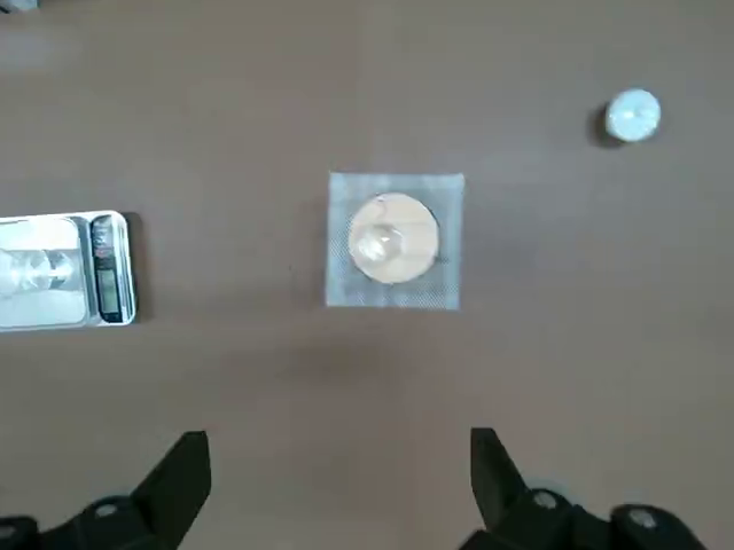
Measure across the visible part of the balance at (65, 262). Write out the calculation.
Physical span: about 14.4 cm
Edges: (63, 215), (68, 327)
Span in the image = sqrt((68 - 63)^2 + (327 - 215)^2) = 112 px
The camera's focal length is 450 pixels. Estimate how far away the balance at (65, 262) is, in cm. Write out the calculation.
Distance = focal length * physical span / span in the image = 450 * 14.4 / 112 = 57.9 cm
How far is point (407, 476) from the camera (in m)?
0.568
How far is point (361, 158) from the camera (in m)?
0.536
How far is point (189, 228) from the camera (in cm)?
57.2
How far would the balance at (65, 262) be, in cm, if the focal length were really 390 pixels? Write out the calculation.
Distance = focal length * physical span / span in the image = 390 * 14.4 / 112 = 50.1 cm
